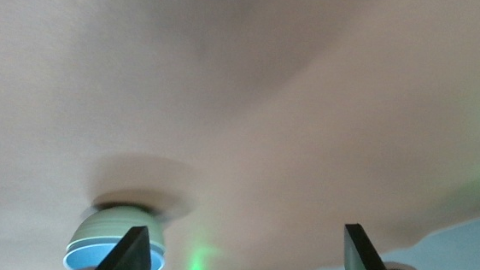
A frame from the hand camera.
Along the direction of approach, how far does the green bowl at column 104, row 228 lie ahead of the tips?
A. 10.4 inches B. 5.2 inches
A
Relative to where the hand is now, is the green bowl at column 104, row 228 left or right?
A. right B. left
B
